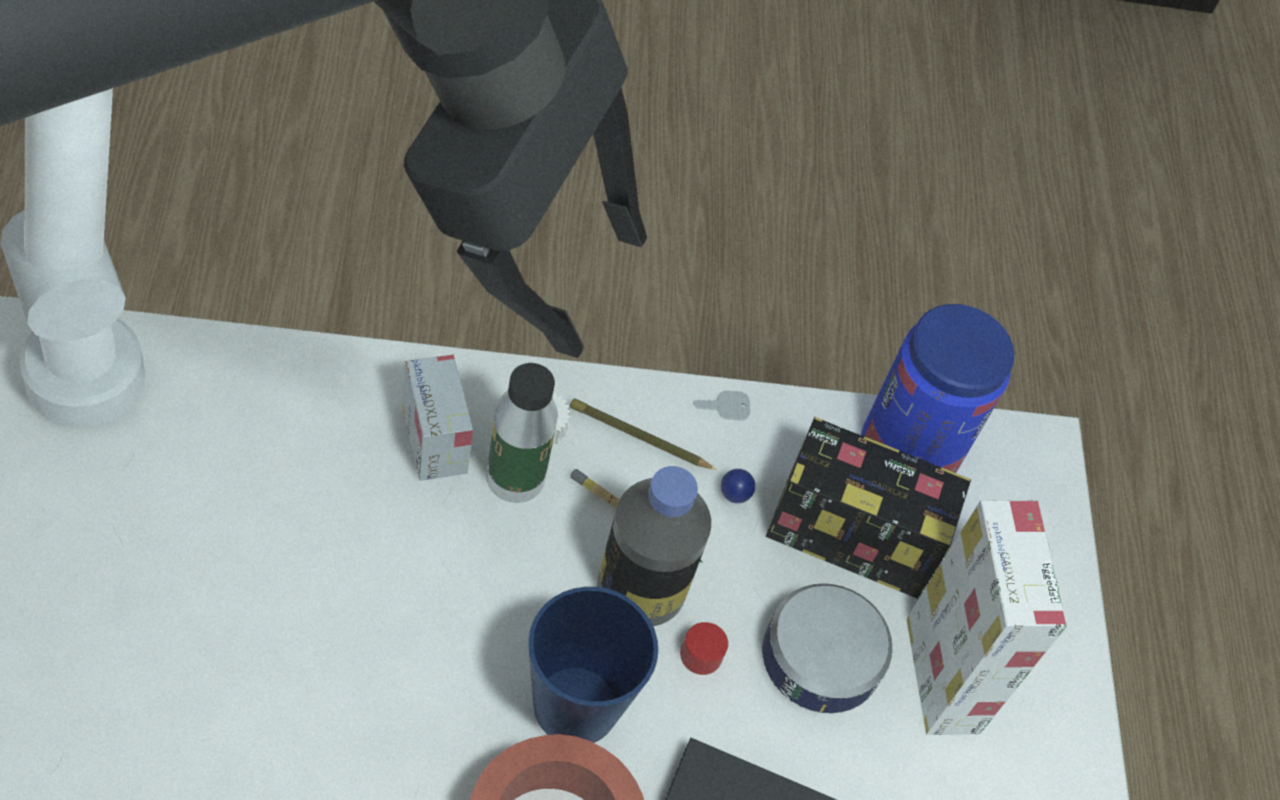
Find the distance between the surface at x=174, y=600 and the camera. Tell me briefly. Roughly 44.9 in from the viewpoint.
Estimate how far from the lens the cylinder at x=704, y=648 is. Tell me briefly. It's 45.5 in away.
Quick sanity check: the box at x=985, y=617 more than 50 in out from the camera? Write 1 for yes and 0 for no. 0
Give me the depth of the cup at x=589, y=660. Tell me briefly. About 45.1 in.
What's the depth of the bottle at x=657, y=542 in this frame? Tell me briefly. It's roughly 43.2 in from the lens.
quick check: the surface at x=968, y=559 or the surface at x=860, y=382 closer to cam? Tell me briefly. The surface at x=968, y=559 is the nearer one.
